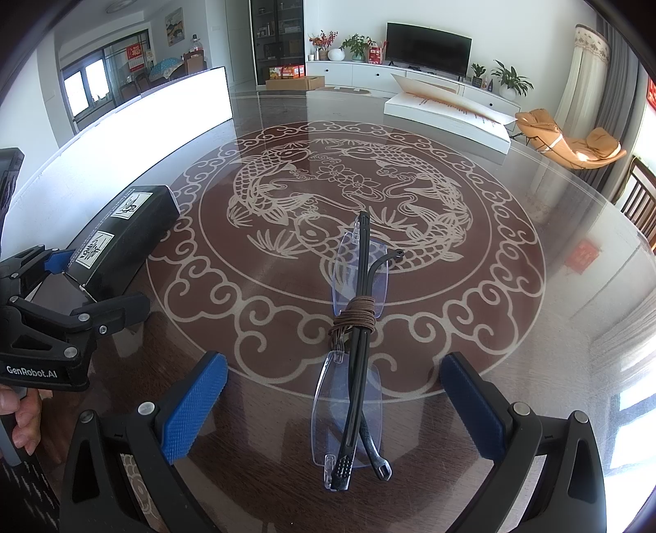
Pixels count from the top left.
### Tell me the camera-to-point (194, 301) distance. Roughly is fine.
Its depth is about 0.13 meters.

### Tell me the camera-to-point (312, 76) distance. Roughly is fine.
Its depth is about 2.23 meters.

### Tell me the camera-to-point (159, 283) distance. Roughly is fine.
Its depth is about 0.14 meters.

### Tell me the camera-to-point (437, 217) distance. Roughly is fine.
Its depth is about 0.18 meters.

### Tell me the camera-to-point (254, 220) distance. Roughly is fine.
Its depth is about 0.18 meters.

